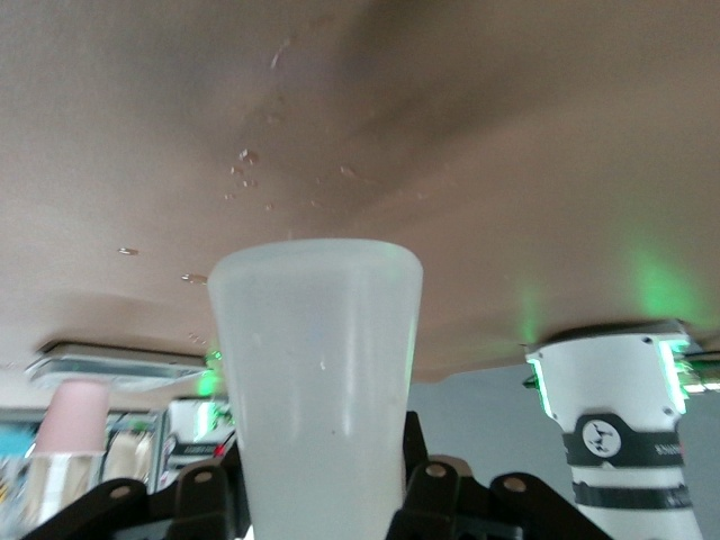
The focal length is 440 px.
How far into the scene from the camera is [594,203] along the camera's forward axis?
0.23m

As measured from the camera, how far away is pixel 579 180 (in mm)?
207

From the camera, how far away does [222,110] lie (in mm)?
158

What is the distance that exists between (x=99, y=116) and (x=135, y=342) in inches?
17.04

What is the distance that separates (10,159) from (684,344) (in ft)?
2.04

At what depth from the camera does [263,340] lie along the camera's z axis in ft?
0.38

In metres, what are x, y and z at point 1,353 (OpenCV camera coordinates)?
(-0.482, 0.110, 0.576)

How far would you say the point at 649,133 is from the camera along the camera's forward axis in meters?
0.17

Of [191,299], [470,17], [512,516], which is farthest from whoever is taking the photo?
[191,299]

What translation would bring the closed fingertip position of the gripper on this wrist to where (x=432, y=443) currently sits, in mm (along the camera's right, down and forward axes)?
(258, 550, 1374)

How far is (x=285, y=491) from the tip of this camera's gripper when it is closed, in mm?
49

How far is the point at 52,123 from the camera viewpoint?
0.16 meters

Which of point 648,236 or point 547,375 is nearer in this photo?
point 648,236

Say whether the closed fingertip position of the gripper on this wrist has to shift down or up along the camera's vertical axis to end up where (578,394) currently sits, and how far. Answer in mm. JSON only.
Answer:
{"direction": "down", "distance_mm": 82}

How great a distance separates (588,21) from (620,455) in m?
0.47

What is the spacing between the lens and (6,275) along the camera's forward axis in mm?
307

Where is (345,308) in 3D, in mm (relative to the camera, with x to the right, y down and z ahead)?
(-4, 10, 114)

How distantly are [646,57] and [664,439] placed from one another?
471mm

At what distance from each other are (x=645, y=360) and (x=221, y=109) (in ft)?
1.69

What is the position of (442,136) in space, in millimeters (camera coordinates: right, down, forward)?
(32, -54, 175)

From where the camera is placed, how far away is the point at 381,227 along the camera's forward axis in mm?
251

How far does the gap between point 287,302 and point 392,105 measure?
0.286 feet

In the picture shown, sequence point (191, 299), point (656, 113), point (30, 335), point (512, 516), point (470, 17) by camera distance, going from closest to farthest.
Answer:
point (512, 516) → point (470, 17) → point (656, 113) → point (191, 299) → point (30, 335)

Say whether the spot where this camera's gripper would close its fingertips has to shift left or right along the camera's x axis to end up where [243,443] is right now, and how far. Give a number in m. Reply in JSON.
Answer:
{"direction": "left", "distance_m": 0.023}

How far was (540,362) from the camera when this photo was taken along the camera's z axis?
0.56 meters

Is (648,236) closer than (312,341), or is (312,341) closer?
(312,341)
